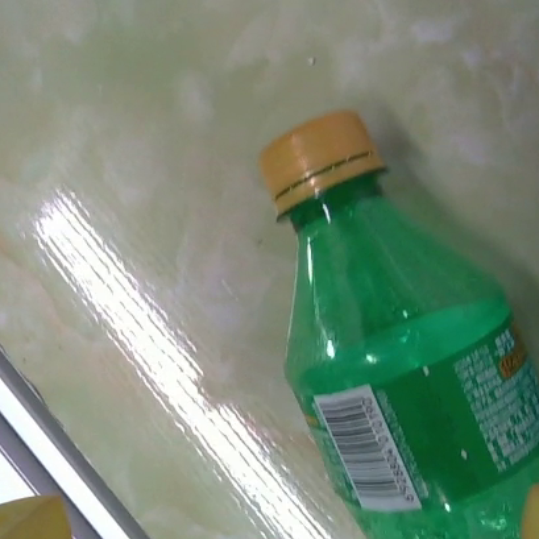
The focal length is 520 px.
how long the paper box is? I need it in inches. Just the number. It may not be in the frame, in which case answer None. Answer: None
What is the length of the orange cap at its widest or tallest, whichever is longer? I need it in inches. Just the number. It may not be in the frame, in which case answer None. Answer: 1
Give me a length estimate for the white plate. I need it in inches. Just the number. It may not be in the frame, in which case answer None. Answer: None
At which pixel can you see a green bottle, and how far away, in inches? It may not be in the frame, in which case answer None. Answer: (414,432), 4 inches
